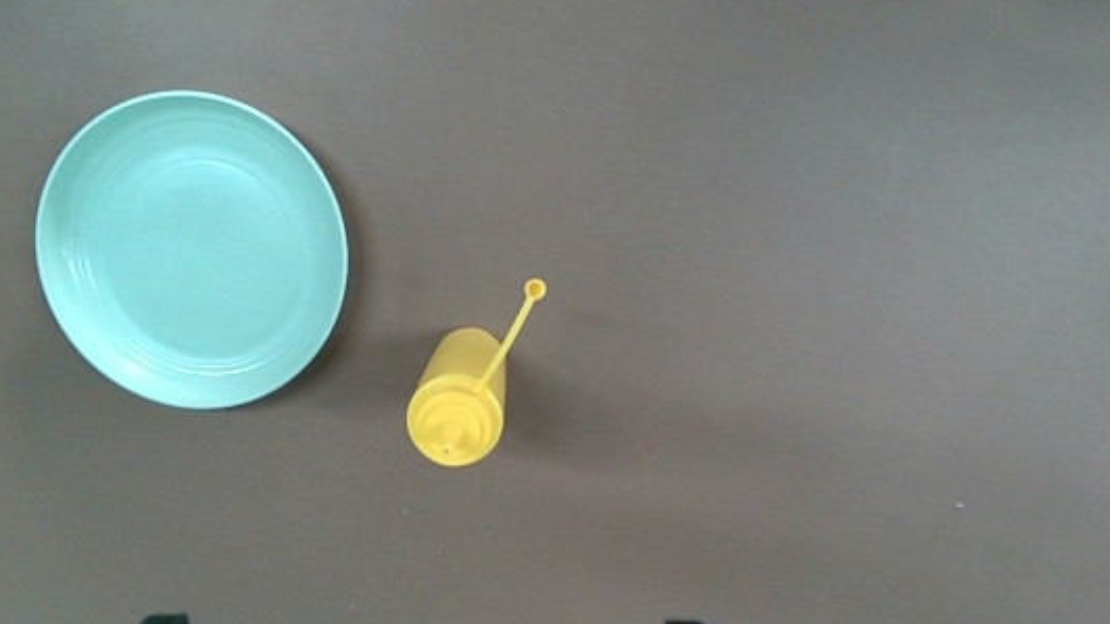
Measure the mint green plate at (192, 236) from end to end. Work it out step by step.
Physical span: about 19.9 cm
Opposite edges: (191, 92), (191, 408)
Span in pixels = 408 - 92 = 316 px
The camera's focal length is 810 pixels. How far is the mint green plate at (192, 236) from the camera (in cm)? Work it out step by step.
Distance = focal length * physical span / span in pixels = 810 * 19.9 / 316 = 51.0 cm
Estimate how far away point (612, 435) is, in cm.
54.5
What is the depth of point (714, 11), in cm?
49.4
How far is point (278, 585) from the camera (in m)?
0.57
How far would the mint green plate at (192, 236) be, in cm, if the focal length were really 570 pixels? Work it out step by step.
Distance = focal length * physical span / span in pixels = 570 * 19.9 / 316 = 35.9 cm
